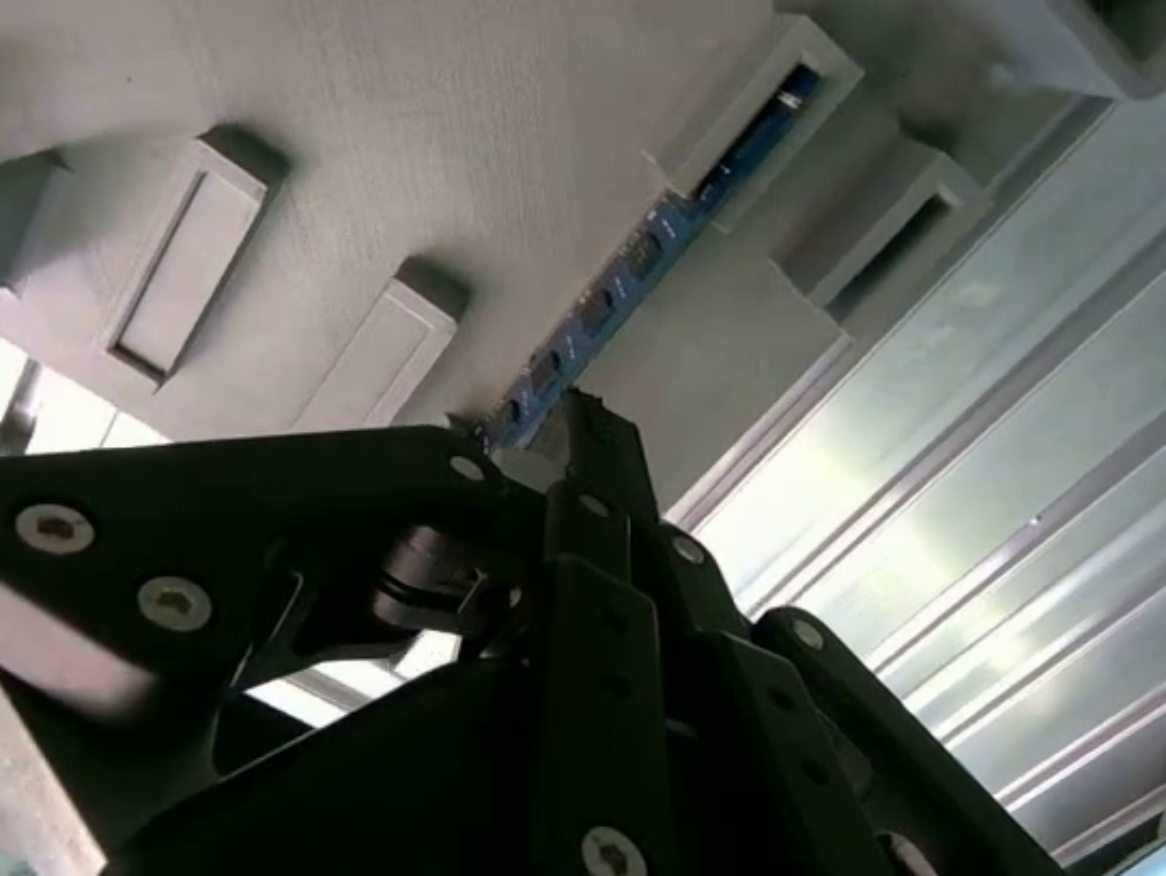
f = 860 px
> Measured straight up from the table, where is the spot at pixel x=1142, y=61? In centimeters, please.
Relative to the table, the height of the spot at pixel x=1142, y=61 is 4.0 cm.
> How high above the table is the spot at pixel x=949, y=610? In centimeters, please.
Relative to the table, the height of the spot at pixel x=949, y=610 is 0.0 cm.
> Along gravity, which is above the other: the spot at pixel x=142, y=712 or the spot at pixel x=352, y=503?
The one that's higher is the spot at pixel x=142, y=712.
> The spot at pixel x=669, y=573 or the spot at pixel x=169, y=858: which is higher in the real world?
The one that's higher is the spot at pixel x=169, y=858.
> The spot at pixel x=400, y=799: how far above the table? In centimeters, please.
Measured up from the table, the spot at pixel x=400, y=799 is at 14.3 cm.
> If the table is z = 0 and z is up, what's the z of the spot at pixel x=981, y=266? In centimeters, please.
Measured up from the table, the spot at pixel x=981, y=266 is at 0.0 cm.
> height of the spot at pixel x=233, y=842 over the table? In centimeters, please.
Measured up from the table, the spot at pixel x=233, y=842 is at 15.1 cm.
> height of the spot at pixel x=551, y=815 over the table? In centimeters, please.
The spot at pixel x=551, y=815 is 14.6 cm above the table.
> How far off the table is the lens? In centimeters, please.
The camera is 19.1 cm above the table.
